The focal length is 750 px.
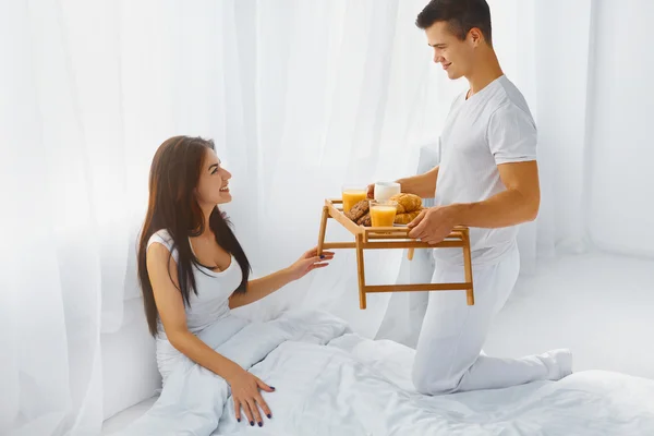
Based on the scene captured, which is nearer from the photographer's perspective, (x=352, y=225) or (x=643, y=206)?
(x=352, y=225)

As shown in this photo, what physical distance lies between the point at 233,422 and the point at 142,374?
1.64 ft

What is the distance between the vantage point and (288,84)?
251cm

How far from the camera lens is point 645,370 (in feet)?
9.15

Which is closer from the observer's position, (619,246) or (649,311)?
(649,311)

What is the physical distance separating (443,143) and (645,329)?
61.7 inches

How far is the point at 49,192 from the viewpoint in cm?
183

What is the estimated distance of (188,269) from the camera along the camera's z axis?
81.4 inches

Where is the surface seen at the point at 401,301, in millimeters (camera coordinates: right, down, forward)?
(309, 345, 3117)

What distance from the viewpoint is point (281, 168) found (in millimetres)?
2561

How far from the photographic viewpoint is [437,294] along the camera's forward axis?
2.20 metres

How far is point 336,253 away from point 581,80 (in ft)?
7.32

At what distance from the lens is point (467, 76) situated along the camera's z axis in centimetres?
212

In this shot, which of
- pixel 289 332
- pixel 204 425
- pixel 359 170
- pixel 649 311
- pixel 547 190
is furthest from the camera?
pixel 547 190

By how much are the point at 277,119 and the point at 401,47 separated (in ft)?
2.92

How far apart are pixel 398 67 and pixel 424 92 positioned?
23 cm

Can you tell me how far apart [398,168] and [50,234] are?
1.61m

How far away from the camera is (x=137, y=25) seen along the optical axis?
2084mm

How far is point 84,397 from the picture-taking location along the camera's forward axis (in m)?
2.01

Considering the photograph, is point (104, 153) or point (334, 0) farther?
point (334, 0)

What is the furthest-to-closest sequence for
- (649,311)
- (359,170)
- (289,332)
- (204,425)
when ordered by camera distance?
(649,311) > (359,170) > (289,332) > (204,425)

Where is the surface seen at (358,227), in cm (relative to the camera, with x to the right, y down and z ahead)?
(8, 2, 187)

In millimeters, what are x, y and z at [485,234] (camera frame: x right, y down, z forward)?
(447, 48, 2123)
